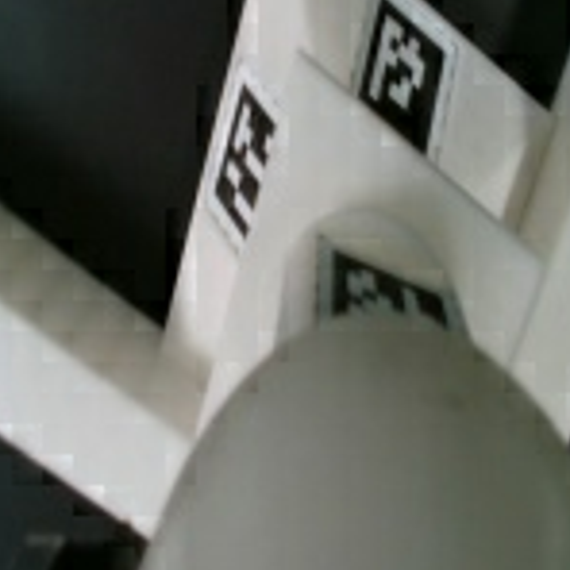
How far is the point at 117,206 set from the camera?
0.194m

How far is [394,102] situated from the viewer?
0.163m

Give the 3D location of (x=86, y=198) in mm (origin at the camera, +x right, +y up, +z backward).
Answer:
(-62, 15, -194)

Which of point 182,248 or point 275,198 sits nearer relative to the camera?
point 275,198

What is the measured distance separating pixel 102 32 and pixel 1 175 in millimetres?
41

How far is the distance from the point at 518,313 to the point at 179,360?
105mm

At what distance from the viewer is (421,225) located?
12.4cm

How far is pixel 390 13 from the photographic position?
0.548 ft

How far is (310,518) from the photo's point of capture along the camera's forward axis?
0.064 metres

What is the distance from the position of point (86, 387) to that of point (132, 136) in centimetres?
4.6

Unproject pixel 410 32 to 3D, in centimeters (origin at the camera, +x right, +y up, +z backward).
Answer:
(3.5, 4.0, -16.7)

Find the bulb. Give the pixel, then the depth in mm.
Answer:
(371, 533), 62 mm

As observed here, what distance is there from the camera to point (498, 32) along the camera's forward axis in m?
0.177

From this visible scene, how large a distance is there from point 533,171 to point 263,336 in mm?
91

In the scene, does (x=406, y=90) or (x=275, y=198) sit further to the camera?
(x=406, y=90)

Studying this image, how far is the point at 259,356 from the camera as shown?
13.3 cm

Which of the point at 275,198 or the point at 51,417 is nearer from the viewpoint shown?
the point at 275,198

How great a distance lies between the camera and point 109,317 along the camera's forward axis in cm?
19.0
